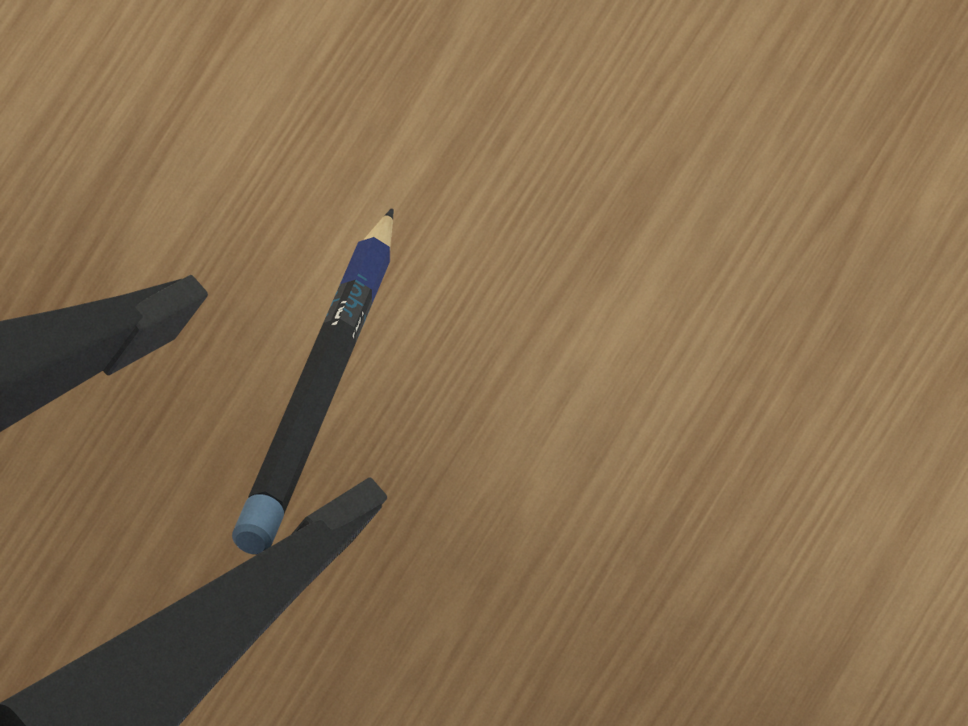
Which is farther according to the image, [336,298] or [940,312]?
[940,312]

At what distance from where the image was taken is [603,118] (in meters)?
1.952

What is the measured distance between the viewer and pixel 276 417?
190.8cm

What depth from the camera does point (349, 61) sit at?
196.1cm

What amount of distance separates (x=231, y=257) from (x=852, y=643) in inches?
13.99

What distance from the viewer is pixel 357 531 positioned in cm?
75.1

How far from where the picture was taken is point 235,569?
2.368 ft

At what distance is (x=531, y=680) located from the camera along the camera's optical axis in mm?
1871

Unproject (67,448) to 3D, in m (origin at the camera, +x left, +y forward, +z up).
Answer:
(0.201, 1.904, -0.041)

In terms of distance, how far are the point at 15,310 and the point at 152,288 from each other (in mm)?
1176

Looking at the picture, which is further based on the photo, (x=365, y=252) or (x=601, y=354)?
(x=601, y=354)

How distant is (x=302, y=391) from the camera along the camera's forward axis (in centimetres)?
77.2

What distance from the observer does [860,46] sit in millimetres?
1963

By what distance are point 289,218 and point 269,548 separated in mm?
1212

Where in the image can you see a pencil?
[314, 392]

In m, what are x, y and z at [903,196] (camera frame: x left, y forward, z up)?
(-0.206, 1.941, 0.082)

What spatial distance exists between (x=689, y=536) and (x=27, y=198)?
0.365 m

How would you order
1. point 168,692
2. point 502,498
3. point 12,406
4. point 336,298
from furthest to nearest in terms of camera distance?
point 502,498, point 336,298, point 12,406, point 168,692
